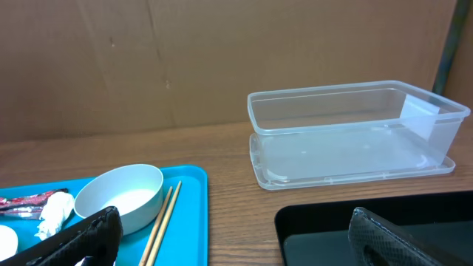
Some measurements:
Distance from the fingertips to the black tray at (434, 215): 32.8 centimetres.
